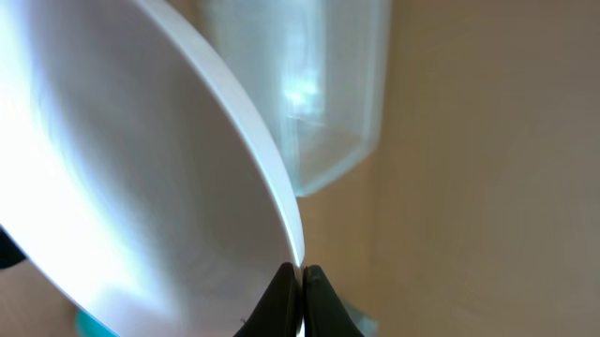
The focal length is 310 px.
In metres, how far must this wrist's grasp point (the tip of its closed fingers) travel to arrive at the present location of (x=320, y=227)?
0.535

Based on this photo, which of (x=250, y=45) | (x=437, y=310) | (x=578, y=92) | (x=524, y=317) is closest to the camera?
(x=250, y=45)

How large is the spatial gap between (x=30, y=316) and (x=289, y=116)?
0.357m

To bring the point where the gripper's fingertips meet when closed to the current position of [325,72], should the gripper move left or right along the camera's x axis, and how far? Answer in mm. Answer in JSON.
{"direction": "right", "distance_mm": 40}

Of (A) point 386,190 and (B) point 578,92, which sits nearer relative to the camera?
(B) point 578,92

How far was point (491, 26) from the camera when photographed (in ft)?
1.626

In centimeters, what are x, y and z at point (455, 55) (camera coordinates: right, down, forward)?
(28.0, -20.7, 55.0)

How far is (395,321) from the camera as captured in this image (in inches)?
37.59

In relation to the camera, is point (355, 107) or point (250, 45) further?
point (355, 107)

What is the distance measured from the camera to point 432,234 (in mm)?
732

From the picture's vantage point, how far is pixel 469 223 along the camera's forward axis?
657 mm

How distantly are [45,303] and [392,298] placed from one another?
0.864 meters

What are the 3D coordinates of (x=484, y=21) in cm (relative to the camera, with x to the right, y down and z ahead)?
(30.4, -24.4, 50.0)

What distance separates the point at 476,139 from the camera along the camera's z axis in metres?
0.580

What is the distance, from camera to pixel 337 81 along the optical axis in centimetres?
49.2

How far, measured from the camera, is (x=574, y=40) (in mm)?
437

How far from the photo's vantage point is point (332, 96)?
512 mm

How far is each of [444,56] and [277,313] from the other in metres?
0.616

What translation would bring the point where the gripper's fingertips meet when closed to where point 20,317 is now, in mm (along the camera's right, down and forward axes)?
(-247, 98, 171)

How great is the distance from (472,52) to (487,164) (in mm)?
210

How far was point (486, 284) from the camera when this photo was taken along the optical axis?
0.684 m

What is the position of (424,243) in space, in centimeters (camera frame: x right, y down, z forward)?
(30.8, 18.7, 76.1)

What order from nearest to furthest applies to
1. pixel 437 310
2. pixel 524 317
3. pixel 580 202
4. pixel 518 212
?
1. pixel 580 202
2. pixel 518 212
3. pixel 524 317
4. pixel 437 310

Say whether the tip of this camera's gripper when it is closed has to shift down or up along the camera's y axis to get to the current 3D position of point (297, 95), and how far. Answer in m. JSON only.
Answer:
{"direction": "up", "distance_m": 0.142}

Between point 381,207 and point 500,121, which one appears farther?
point 381,207

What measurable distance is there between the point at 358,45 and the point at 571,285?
0.590 metres

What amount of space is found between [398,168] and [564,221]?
0.317 m
